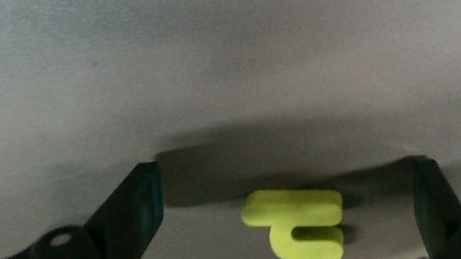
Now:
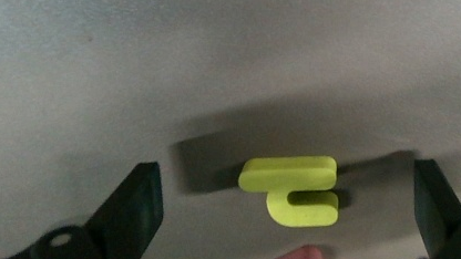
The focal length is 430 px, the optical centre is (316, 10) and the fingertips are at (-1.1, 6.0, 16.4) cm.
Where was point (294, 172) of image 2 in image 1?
[298, 207]
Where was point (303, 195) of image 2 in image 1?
[307, 230]
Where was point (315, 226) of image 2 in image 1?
out of view
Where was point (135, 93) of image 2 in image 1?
[128, 105]
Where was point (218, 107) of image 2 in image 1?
[213, 121]
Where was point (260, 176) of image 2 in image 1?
[264, 209]
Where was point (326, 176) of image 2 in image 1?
[332, 212]
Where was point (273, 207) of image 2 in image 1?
[276, 242]
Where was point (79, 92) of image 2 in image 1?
[72, 104]
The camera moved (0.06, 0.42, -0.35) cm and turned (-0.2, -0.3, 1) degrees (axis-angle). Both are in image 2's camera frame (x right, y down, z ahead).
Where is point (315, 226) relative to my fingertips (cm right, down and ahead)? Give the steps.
Match in image 1: out of view, so can't triangulate
Depth ≈ 15.9 cm
Right of the camera = (x − centre x) × depth ÷ focal length = (315 − 316) × 15.9 ÷ 430 = 0.0 cm
Down from the camera = (y − centre y) × depth ÷ focal length = (226 − 10) × 15.9 ÷ 430 = 8.0 cm
From the fingertips = (right, down, depth) − fingertips = (0.0, 8.0, 15.9) − (-1.1, 6.0, 16.4) = (1.1, 2.0, -0.5) cm
If I closed now, would that point be between the fingertips? no
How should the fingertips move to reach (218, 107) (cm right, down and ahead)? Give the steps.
Match in image 1: (213, 121)
Lens distortion: small
Corrected for the turn = (213, 121) rotated by (0.2, 0.3, -1) degrees = (217, 121)
Disparity in y = 121 − 107 = 14 px
Pixels from centre = 121 − 10 = 111 px
Depth = (focal length × move down − pixels from centre × move ahead) ÷ disparity = (430 × 0.42 − 111 × (-0.35)) ÷ 14 = (180.6 − (-38.85)) ÷ 14 = 219.45 ÷ 14 = 15.7 cm
Right of the camera = (x − centre x) × depth ÷ focal length = (218 − 316) × 15.7 ÷ 430 = -3.6 cm
Down from the camera = (y − centre y) × depth ÷ focal length = (107 − 10) × 15.7 ÷ 430 = 3.5 cm
From the fingertips = (right, down, depth) − fingertips = (-3.6, 3.5, 15.7) − (-1.1, 6.0, 16.4) = (-2.5, -2.5, -0.7) cm
If I closed now, would that point be between the fingertips? no
